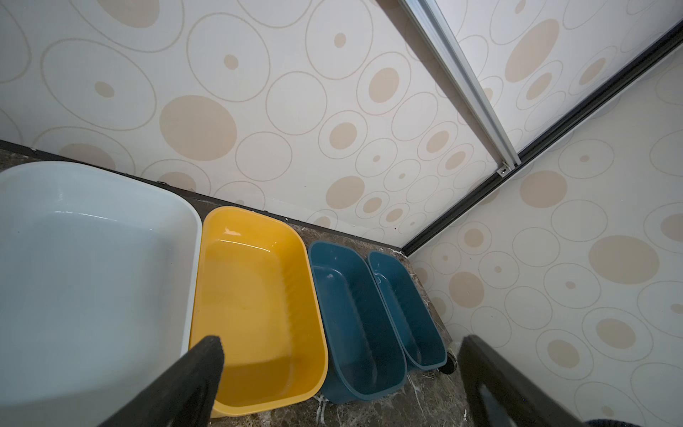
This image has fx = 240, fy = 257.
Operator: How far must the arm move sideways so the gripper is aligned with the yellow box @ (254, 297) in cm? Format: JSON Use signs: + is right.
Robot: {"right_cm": -12.7}
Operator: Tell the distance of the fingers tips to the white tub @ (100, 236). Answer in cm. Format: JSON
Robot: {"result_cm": 33.3}
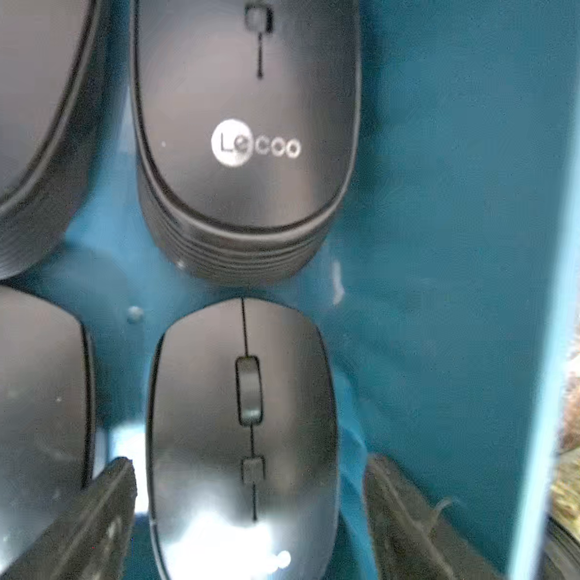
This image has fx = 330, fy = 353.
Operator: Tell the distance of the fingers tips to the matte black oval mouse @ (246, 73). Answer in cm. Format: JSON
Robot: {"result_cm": 10.0}
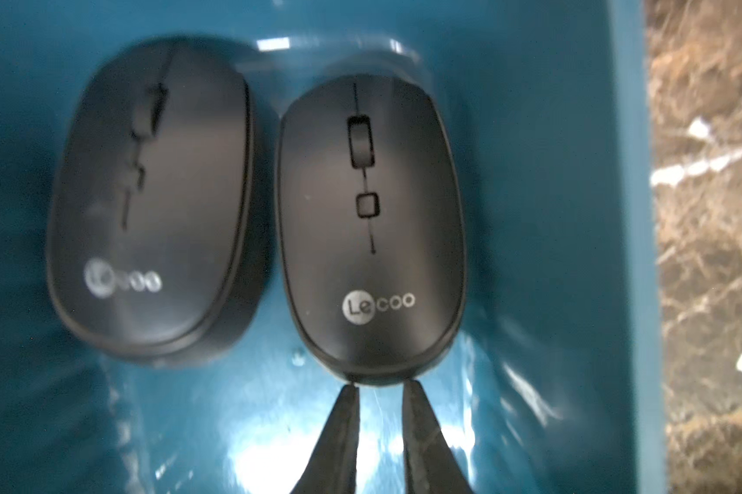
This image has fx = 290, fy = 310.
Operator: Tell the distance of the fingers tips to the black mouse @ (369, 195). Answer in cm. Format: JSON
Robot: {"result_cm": 6.1}
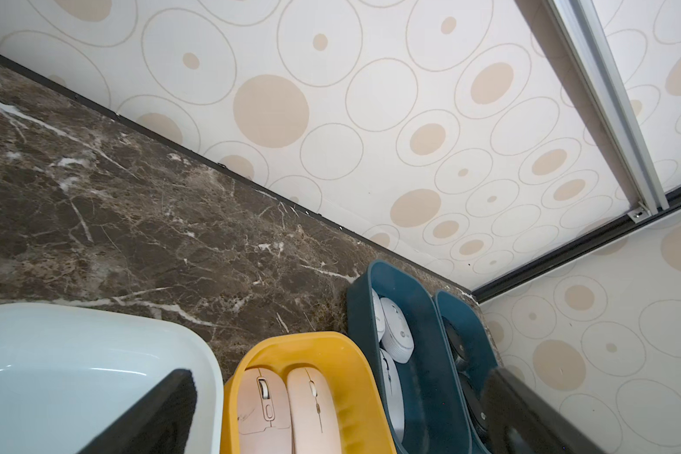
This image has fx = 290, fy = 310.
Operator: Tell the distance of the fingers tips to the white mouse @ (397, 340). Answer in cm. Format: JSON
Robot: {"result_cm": 37.3}
